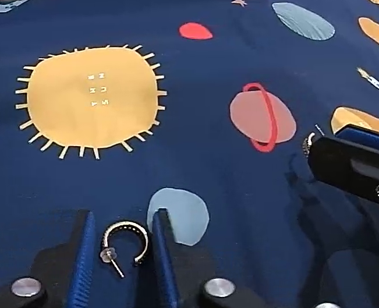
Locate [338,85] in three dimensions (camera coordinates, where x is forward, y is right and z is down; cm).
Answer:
(20.3, 9.2, -4.0)

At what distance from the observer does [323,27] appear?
9.41 inches

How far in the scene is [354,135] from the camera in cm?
14.6

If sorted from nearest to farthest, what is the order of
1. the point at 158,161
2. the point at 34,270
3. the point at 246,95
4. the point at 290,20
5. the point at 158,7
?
the point at 34,270, the point at 158,161, the point at 246,95, the point at 158,7, the point at 290,20

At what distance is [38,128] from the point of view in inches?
5.68

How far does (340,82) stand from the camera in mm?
205

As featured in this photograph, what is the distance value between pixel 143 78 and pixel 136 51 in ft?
0.065

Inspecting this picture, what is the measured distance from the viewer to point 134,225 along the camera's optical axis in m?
0.129

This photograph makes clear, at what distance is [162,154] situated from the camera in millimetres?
151

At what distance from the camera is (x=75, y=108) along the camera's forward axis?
0.505 feet

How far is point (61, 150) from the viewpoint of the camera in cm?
14.1

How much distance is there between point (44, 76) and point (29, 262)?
9.2 centimetres

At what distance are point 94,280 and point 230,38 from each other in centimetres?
15.5

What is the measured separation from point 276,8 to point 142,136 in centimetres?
15.1

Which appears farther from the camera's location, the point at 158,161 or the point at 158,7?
the point at 158,7

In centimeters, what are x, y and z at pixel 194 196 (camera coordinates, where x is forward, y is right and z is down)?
(14.2, 0.2, 1.7)

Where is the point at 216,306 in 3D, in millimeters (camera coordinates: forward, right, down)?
(76, 7, 34)

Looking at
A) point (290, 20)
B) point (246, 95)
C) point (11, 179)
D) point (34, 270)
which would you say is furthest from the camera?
point (290, 20)

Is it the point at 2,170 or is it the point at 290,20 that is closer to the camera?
the point at 2,170

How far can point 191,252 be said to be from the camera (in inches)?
3.87

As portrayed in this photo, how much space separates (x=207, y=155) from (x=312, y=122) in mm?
65

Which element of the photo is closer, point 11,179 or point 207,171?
point 11,179

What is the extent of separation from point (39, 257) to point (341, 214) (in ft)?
0.415
